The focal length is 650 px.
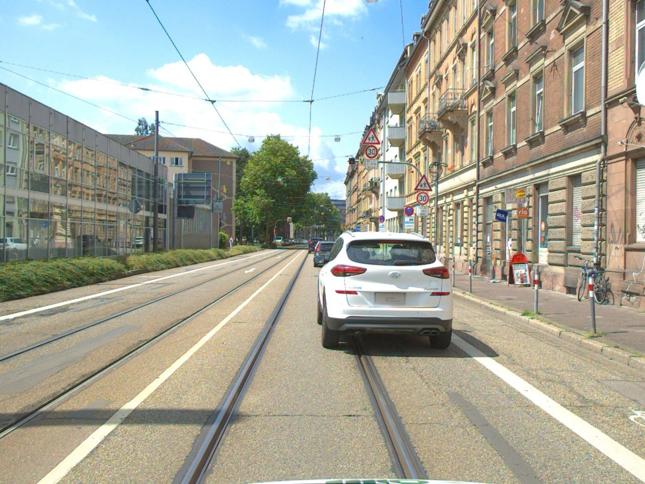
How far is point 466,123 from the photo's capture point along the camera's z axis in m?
31.7

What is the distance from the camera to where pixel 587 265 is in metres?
17.2

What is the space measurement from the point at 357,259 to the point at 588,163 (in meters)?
11.5

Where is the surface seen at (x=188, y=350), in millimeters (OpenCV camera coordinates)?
(-1840, 1420, 9034)

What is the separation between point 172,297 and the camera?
1731 centimetres

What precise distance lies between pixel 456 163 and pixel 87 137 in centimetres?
1998

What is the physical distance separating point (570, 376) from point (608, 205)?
9816 mm

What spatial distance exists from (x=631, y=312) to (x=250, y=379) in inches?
382

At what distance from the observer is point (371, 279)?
27.4 ft

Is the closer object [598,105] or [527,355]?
[527,355]

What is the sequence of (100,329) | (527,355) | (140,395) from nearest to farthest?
(140,395) → (527,355) → (100,329)

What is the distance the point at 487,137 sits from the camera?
1113 inches

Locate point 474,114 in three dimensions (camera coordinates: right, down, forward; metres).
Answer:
(7.08, -5.67, 30.08)

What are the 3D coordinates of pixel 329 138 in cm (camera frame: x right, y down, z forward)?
(51, -754, 4957)

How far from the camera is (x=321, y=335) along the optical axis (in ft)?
35.1

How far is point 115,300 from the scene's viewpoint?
16573 millimetres

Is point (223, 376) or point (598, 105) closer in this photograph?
point (223, 376)

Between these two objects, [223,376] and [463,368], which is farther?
[463,368]

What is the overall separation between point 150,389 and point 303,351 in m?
2.90

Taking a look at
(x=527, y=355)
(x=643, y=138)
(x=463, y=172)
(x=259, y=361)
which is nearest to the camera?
(x=259, y=361)

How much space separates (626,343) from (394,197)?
51351mm

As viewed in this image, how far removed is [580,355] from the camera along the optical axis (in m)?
9.49

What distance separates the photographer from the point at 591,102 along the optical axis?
17312 millimetres
